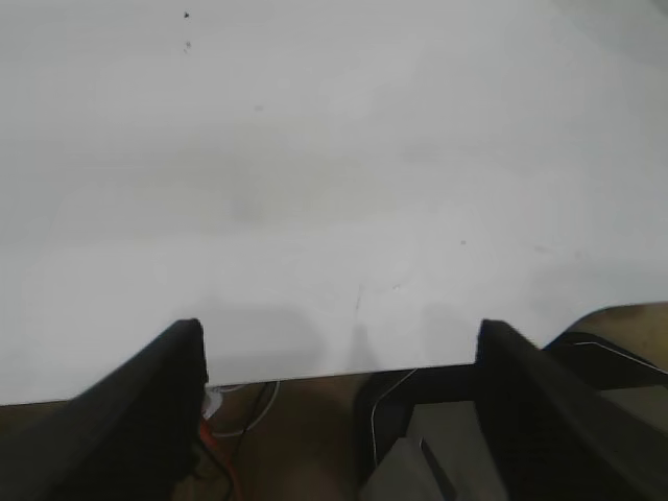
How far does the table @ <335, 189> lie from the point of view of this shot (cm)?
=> The depth is 31.4 cm.
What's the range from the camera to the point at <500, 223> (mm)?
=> About 313 mm from the camera.
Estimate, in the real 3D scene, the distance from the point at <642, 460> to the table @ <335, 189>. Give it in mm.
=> Roughly 255 mm.
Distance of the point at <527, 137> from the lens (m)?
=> Somewhere near 0.322 m.
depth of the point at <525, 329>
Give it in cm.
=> 30.3 cm or so.
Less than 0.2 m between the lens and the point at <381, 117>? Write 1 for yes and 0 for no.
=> 0
